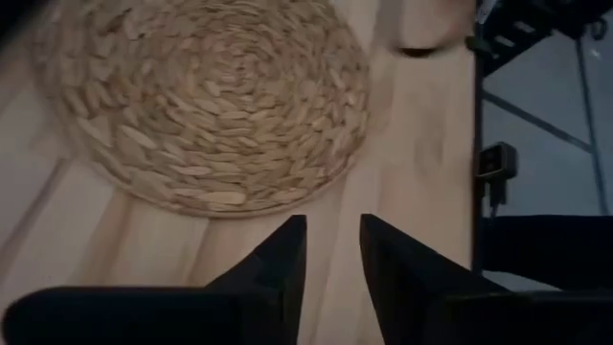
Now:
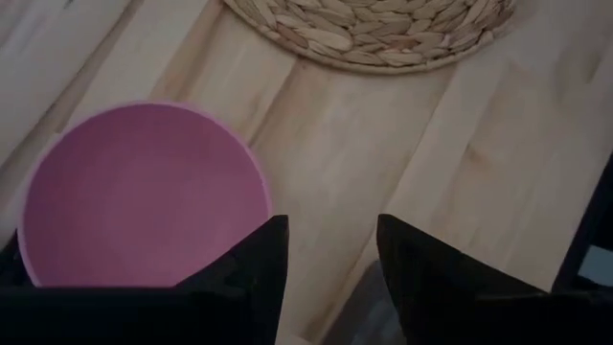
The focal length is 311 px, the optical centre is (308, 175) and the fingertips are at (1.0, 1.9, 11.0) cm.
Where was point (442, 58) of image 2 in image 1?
[324, 185]
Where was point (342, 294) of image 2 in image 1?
out of view
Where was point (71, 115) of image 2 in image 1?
out of view
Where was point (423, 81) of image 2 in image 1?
[314, 206]
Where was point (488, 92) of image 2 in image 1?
[367, 198]
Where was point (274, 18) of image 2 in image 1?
[172, 192]
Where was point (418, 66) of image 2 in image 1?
[305, 198]
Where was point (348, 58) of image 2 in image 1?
[246, 208]
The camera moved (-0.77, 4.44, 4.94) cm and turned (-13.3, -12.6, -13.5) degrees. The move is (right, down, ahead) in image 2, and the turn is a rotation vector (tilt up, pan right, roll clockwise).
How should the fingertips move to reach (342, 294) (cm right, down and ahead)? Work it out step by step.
Same point in image 1: out of view, so can't triangulate
Depth: about 25.6 cm
Right of the camera = (x - centre x) * depth / focal length = (342 - 308) * 25.6 / 311 = 2.8 cm
Down from the camera = (y - centre y) * depth / focal length = (294 - 175) * 25.6 / 311 = 9.8 cm
From the fingertips = (right, down, depth) - fingertips = (2.8, 9.8, 25.6) - (1.0, 1.9, 11.0) = (1.8, 7.9, 14.6) cm
Would the fingertips close on that exact spot? no
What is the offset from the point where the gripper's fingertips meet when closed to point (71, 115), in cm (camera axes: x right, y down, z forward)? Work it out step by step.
Same point in image 1: out of view, so can't triangulate
Depth: about 24.3 cm
Right of the camera: about -18.8 cm
Down from the camera: about -4.7 cm
From the fingertips = (right, down, depth) - fingertips = (-18.8, -4.7, 24.3) - (1.0, 1.9, 11.0) = (-19.8, -6.6, 13.3) cm
Would the fingertips close on that exact spot? no
